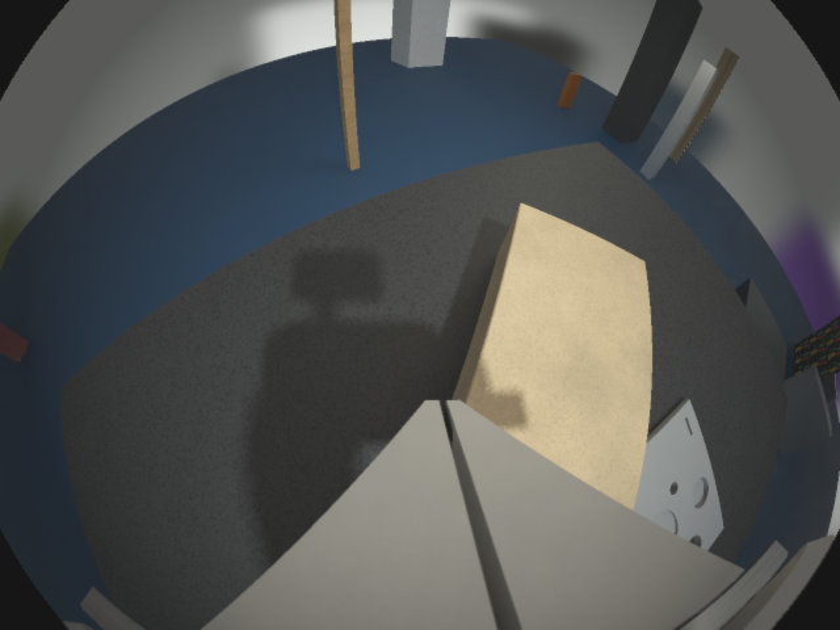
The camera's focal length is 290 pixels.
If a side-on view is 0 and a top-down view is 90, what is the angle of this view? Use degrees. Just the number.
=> 63
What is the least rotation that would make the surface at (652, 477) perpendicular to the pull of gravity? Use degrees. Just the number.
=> 0
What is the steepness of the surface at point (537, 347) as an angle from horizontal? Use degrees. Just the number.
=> 0
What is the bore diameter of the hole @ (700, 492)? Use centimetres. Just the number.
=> 3
